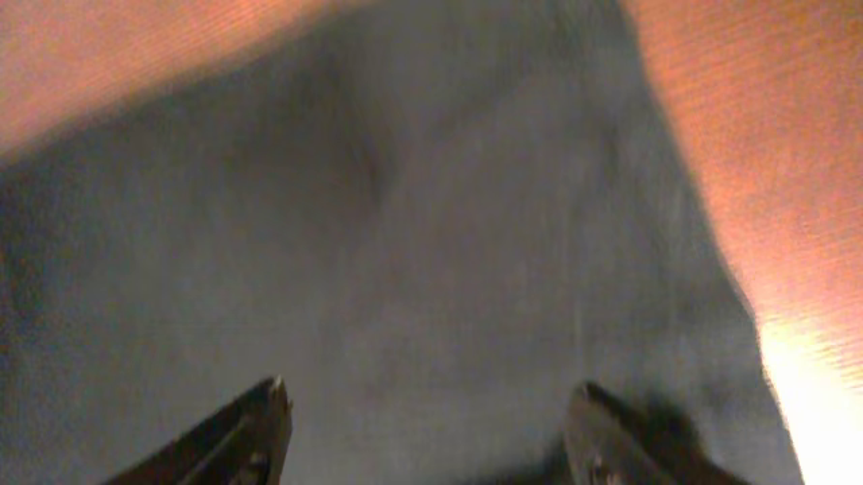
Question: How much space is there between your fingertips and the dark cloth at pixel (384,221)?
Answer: 117 millimetres

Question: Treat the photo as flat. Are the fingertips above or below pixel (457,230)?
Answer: below

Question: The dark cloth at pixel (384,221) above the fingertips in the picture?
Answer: yes

